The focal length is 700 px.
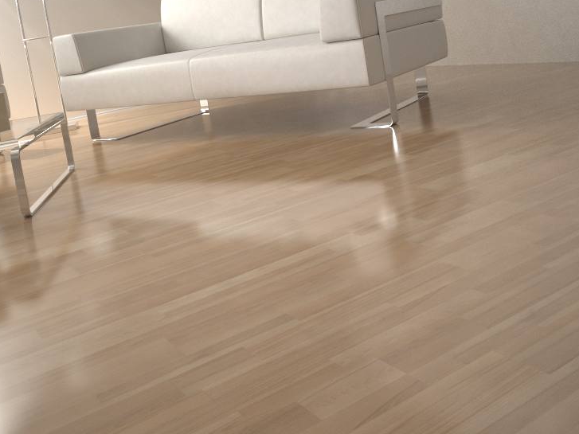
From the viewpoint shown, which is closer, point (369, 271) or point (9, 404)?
point (9, 404)

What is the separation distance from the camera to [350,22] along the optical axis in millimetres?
2572

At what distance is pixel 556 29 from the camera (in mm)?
3845

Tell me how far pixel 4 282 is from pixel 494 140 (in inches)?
58.6

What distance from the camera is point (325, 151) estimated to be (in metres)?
2.51

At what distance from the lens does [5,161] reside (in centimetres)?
355

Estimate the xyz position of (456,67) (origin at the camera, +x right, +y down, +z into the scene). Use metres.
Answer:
(1.10, -0.97, 4.46)

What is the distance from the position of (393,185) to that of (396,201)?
156 millimetres

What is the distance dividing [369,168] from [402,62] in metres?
0.89

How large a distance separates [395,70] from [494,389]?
2046 mm

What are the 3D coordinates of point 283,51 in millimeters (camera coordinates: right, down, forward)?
(-28, -668, 2782)

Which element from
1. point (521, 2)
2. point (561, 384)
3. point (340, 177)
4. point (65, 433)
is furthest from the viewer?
point (521, 2)

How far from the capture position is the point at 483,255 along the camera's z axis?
1.35 meters

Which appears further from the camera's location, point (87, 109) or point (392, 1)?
point (87, 109)

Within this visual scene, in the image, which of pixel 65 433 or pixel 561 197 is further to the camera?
pixel 561 197

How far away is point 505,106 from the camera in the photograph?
111 inches

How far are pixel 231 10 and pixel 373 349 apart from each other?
9.37 feet

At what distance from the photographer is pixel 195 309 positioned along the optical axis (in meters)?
1.34

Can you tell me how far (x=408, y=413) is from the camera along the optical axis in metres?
0.92

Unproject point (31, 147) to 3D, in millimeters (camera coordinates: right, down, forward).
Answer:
(-1423, -383, 3894)

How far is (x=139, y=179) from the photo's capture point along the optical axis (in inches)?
101

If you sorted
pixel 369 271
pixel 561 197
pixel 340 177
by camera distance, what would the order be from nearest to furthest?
pixel 369 271, pixel 561 197, pixel 340 177

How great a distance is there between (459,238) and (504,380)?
54 centimetres
